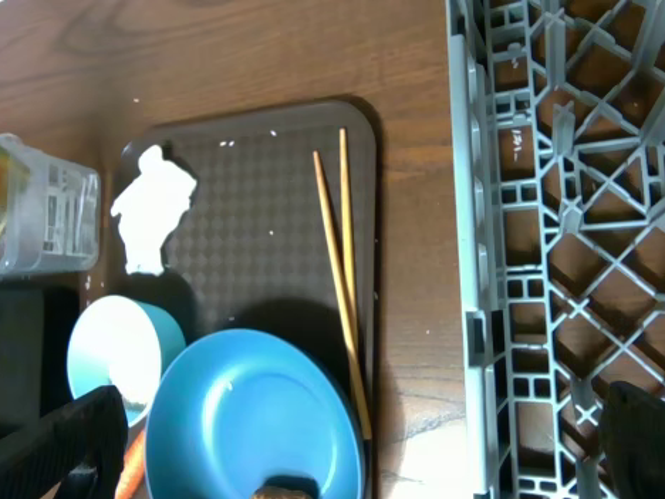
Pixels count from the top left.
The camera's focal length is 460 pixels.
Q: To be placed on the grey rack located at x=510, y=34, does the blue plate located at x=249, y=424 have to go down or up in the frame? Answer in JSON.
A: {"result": "up"}
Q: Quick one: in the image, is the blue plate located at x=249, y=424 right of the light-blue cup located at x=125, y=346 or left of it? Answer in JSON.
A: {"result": "right"}
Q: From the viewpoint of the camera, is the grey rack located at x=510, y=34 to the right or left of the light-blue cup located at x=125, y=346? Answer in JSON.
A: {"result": "right"}
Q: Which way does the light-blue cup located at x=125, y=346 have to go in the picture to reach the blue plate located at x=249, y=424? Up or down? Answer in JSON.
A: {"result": "down"}
